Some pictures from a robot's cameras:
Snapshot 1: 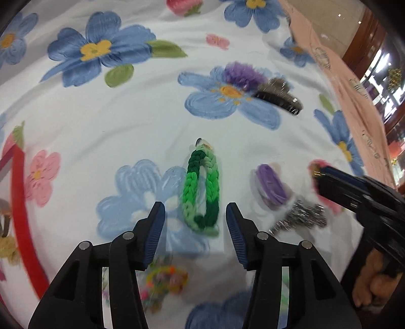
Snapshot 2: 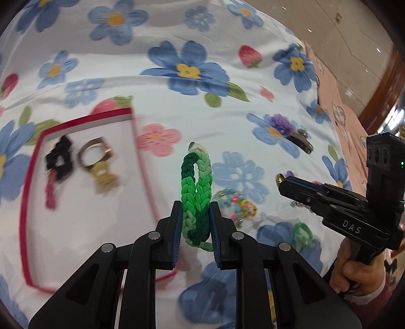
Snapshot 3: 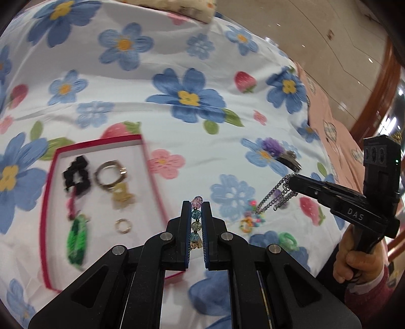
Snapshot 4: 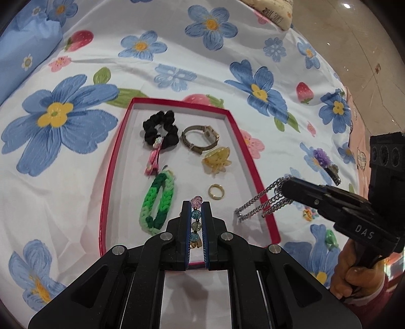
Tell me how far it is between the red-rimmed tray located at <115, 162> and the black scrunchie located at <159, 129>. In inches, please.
About 3.7 in
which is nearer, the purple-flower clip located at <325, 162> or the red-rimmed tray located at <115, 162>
The red-rimmed tray
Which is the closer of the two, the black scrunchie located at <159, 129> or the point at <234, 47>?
The black scrunchie located at <159, 129>
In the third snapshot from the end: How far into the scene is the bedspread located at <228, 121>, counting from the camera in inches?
About 13.2 in
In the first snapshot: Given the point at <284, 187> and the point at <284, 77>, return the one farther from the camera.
The point at <284, 77>
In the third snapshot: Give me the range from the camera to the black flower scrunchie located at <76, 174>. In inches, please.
About 9.0 in
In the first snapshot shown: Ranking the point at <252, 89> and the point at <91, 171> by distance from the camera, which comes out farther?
The point at <252, 89>
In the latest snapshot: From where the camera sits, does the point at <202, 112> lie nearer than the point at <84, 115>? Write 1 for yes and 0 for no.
0
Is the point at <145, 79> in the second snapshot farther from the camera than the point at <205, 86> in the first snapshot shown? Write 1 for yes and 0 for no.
1
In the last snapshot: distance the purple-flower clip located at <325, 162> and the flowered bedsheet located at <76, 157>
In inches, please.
About 25.8 in
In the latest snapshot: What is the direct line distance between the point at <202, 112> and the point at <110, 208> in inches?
About 10.2 in
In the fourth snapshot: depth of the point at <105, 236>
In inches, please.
About 5.2 in
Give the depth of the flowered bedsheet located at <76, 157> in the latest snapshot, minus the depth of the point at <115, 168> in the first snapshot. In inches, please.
1.4 in
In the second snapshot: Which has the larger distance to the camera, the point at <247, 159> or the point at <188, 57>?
The point at <188, 57>
